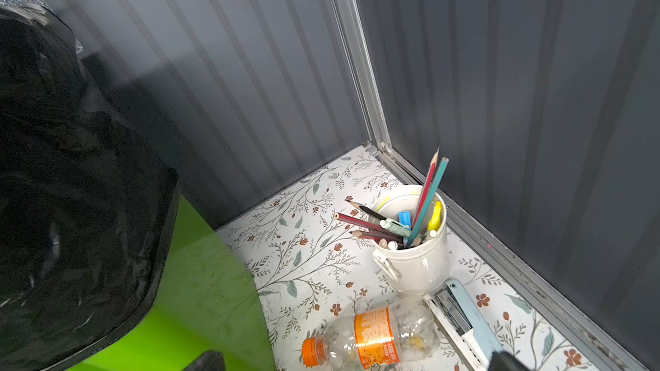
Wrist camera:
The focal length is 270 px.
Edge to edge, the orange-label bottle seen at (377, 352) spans 1.6 in.
